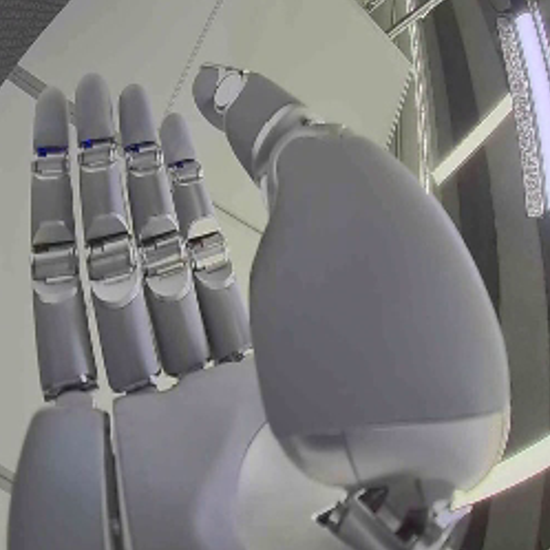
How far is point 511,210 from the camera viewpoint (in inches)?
70.32

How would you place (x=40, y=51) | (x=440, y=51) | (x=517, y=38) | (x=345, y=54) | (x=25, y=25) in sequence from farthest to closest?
(x=440, y=51) → (x=345, y=54) → (x=40, y=51) → (x=517, y=38) → (x=25, y=25)

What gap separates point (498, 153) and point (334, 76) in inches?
65.17

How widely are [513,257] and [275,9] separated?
203.4 cm

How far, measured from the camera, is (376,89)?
124.4 centimetres

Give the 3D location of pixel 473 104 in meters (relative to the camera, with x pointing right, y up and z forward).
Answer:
(1.743, 1.071, 2.058)

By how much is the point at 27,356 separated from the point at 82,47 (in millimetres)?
882

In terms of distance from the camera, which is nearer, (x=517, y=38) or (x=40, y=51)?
(x=517, y=38)

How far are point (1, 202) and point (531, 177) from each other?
1.360 m

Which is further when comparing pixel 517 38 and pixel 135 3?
pixel 135 3

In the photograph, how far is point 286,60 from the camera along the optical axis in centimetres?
112.2

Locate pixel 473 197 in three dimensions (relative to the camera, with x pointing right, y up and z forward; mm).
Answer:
(1631, 423, 2106)

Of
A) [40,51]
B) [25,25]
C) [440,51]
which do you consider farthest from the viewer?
[440,51]

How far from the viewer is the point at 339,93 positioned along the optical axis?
1211 millimetres

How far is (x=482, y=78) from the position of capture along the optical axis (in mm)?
1964

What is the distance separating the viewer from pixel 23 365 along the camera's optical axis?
79.6 centimetres

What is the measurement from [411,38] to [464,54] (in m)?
0.621

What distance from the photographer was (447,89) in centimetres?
227.9

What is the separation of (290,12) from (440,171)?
1.178 m

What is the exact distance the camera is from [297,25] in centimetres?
108.7

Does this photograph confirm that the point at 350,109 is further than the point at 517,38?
Yes

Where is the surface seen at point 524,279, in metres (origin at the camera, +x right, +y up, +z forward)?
(1.698, -0.126, 1.665)

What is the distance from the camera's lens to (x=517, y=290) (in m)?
1.712
